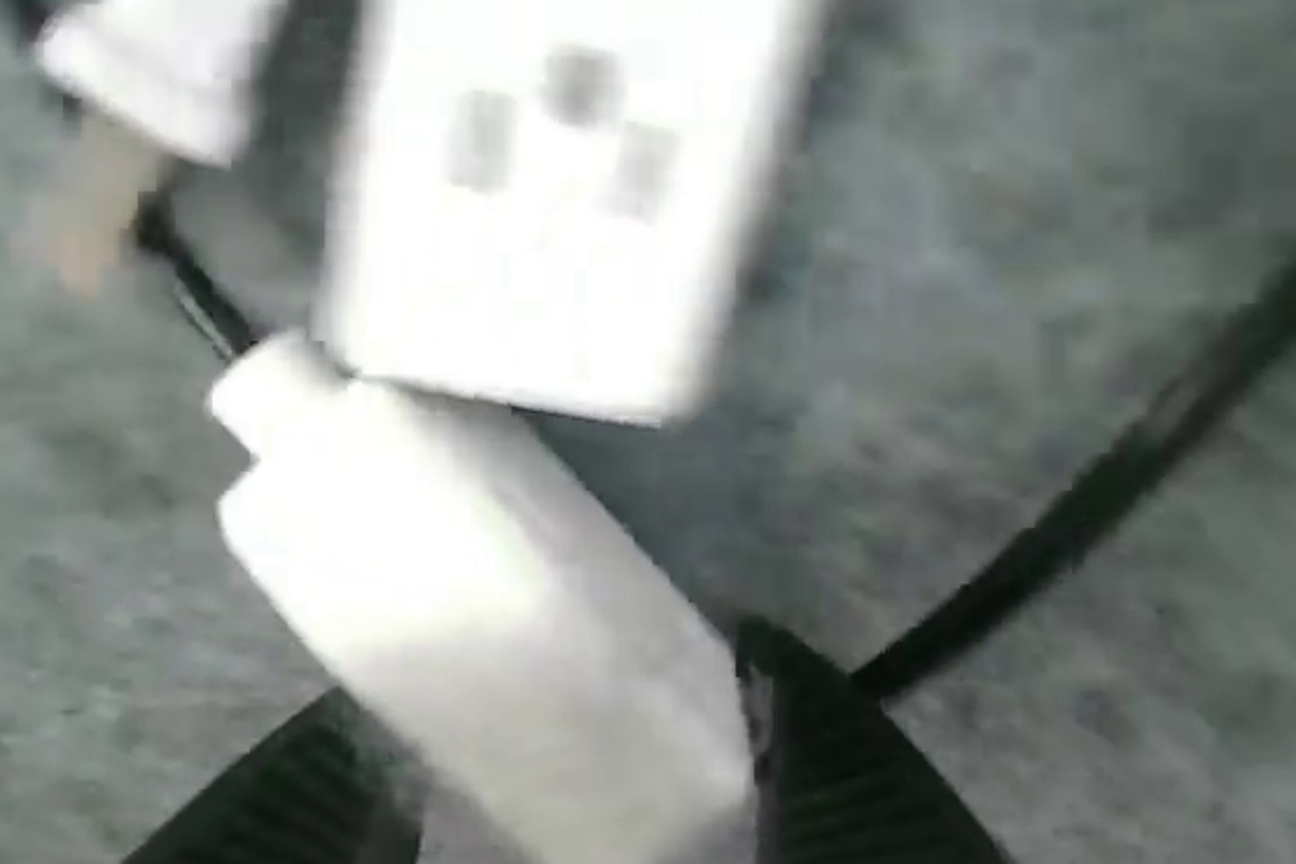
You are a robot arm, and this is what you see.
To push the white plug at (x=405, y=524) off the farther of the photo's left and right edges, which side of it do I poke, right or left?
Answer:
left
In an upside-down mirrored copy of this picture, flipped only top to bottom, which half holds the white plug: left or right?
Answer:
left
